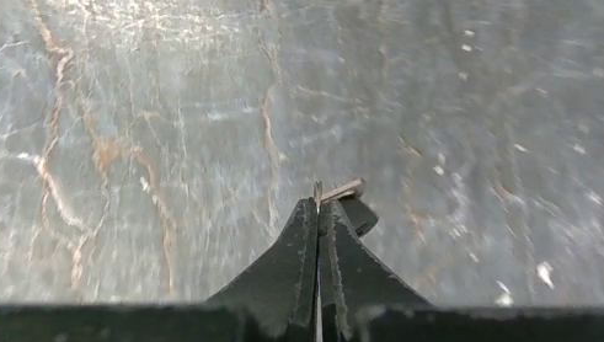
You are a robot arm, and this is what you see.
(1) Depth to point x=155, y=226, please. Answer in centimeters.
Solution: 23.8
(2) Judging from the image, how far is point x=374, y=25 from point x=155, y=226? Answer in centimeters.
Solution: 13.6
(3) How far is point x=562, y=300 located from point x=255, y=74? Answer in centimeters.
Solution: 18.7
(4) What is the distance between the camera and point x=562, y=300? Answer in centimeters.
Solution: 26.1
